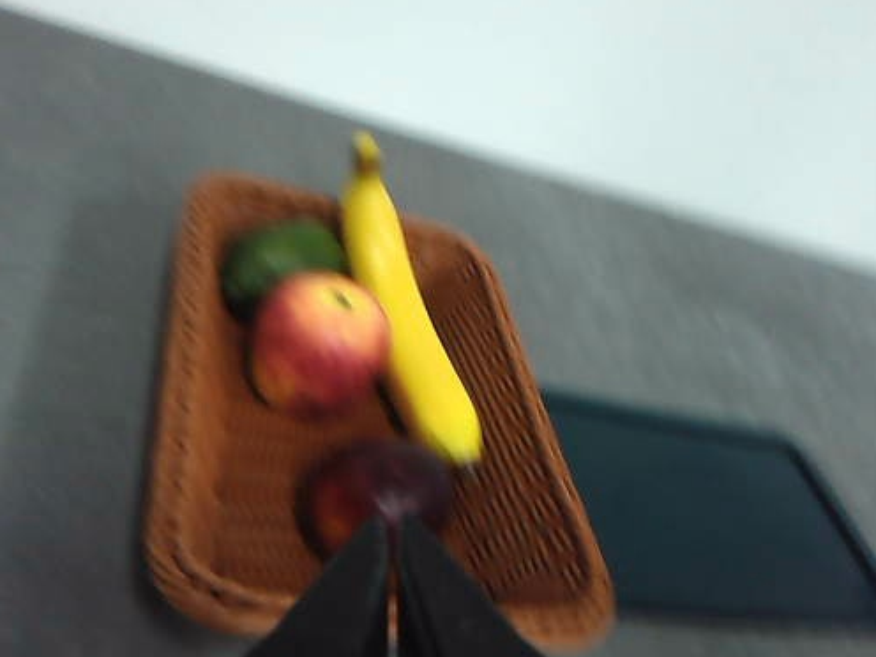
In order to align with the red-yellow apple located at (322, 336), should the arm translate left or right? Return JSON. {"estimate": "left"}
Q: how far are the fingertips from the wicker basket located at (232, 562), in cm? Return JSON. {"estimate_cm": 24.0}
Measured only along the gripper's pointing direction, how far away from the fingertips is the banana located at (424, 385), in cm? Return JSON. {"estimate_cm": 28.2}
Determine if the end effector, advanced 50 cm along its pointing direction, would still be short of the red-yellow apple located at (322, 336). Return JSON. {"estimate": false}
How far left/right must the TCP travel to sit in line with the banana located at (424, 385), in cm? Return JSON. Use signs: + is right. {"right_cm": 1.6}
